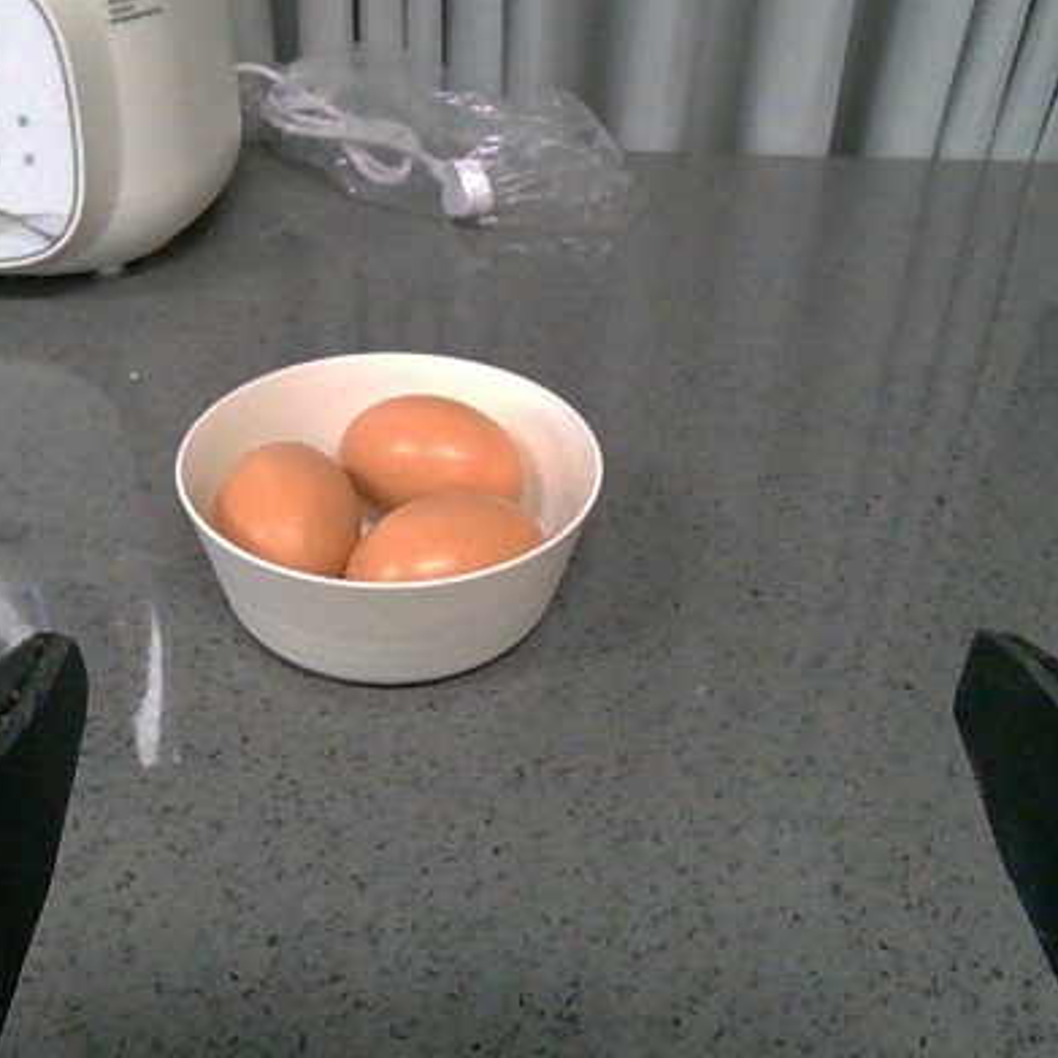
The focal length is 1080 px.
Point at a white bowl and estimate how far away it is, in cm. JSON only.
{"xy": [336, 626], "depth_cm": 26.7}
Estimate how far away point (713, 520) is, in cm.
35.3
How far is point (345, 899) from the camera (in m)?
0.23
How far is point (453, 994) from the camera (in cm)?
21.4
